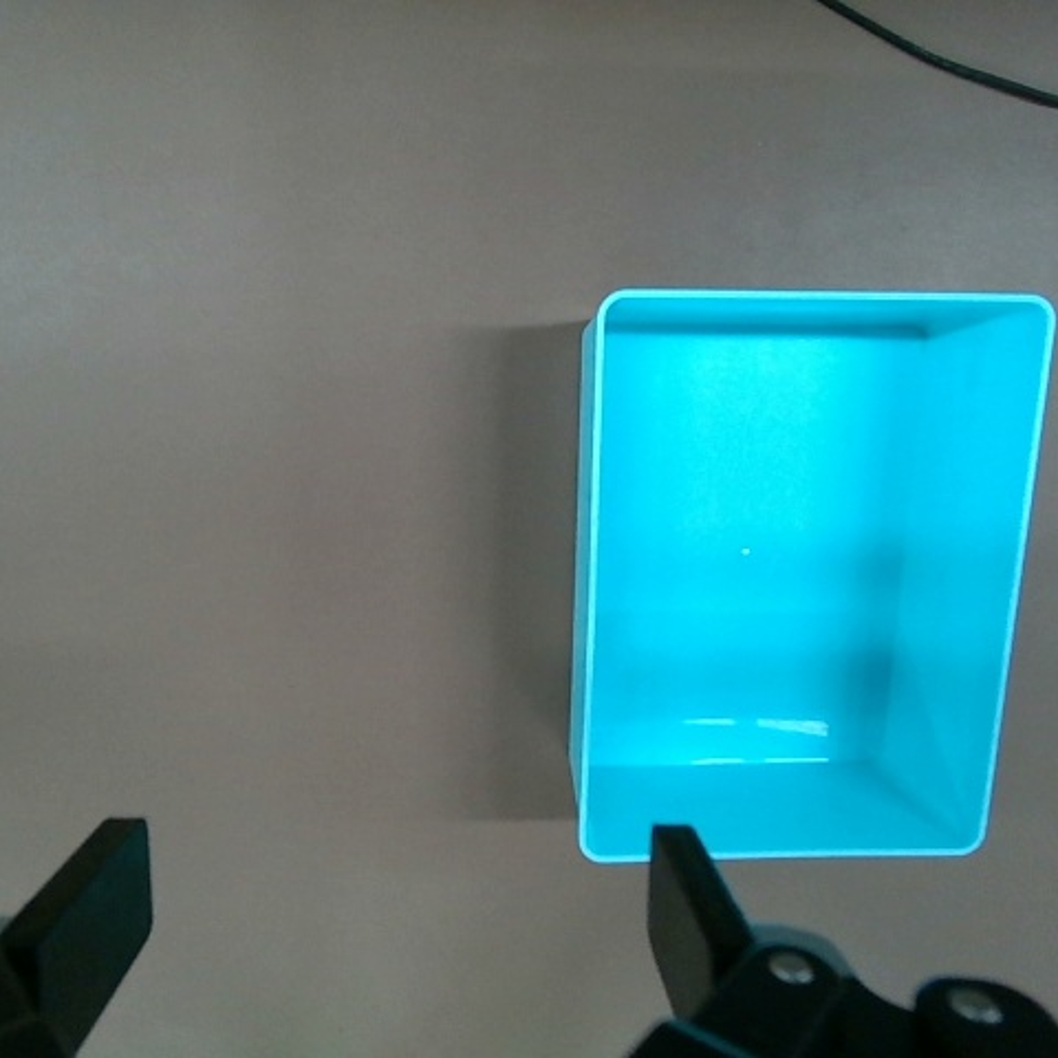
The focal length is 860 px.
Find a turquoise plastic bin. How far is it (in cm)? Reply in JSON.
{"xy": [807, 463], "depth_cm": 54.9}
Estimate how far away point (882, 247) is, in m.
0.523
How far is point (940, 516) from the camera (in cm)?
52.8
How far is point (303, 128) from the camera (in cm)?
50.1
